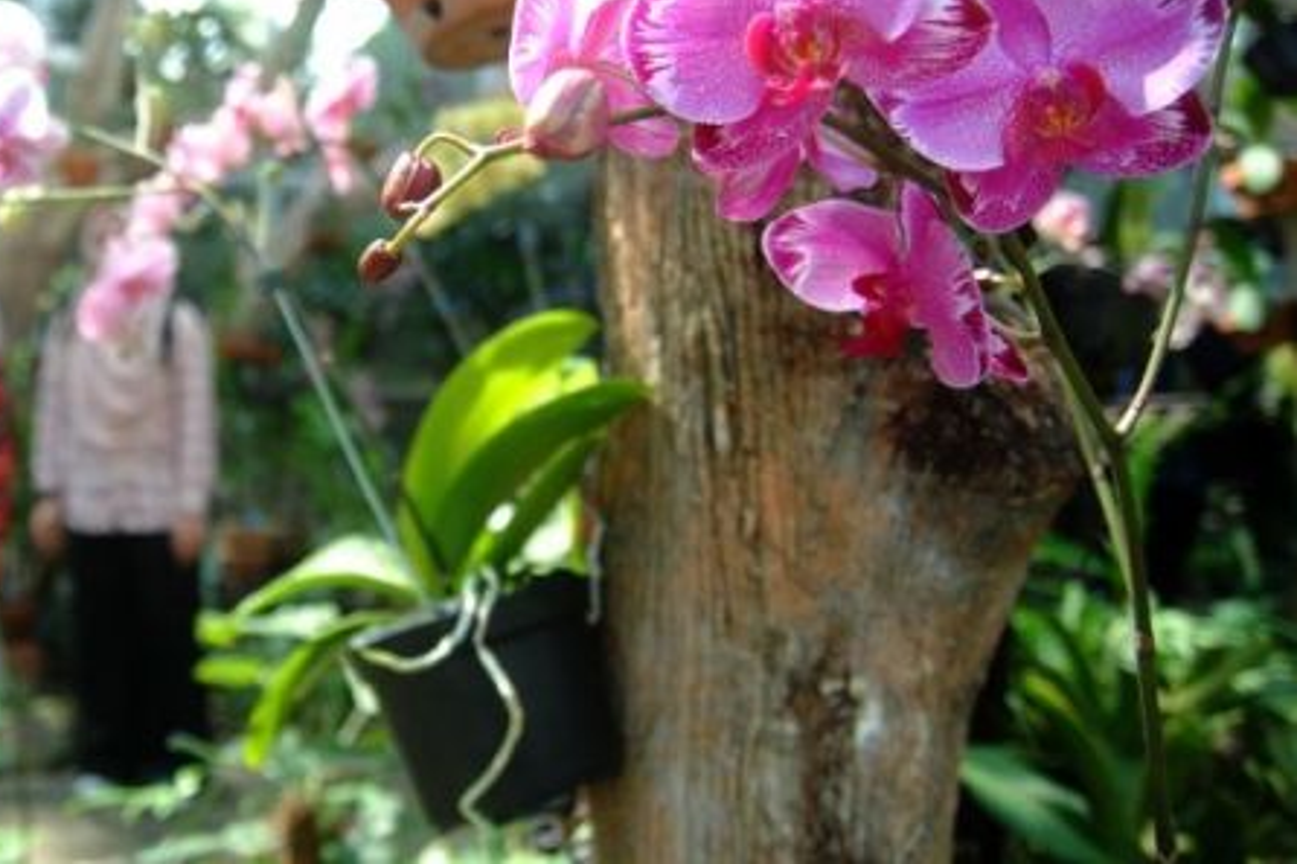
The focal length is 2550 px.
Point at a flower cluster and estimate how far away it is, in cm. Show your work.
Position in the image: (876, 88)
Edges: (510, 65), (1202, 106)
Span in pixels = sqrt((1202 - 510)**2 + (106 - 65)**2) = 693 px
Real span ~ 26.2 cm
Depth = focal length * real span / span in pixels = 2550 * 26.2 / 693 = 96.4 cm
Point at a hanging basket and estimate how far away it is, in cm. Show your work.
Position in the image: (478, 711)
Edges: (388, 725), (606, 685)
Span in pixels = sqrt((606 - 388)**2 + (725 - 685)**2) = 222 px
Real span ~ 12.8 cm
Depth = focal length * real span / span in pixels = 2550 * 12.8 / 222 = 147.0 cm
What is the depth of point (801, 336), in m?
1.358
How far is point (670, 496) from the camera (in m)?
1.414
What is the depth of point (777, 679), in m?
1.368
